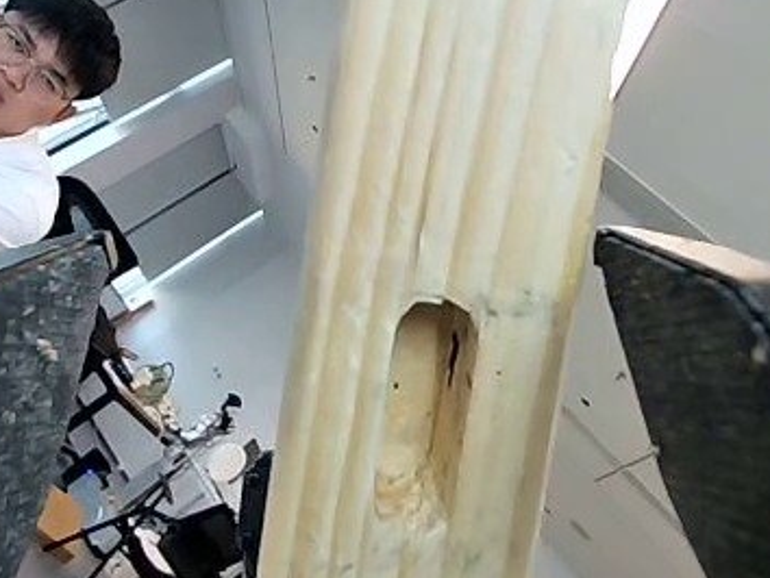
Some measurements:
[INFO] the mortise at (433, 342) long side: 2.9 centimetres.
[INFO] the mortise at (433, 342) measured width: 1.0 centimetres.
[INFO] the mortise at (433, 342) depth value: 8.7 centimetres.
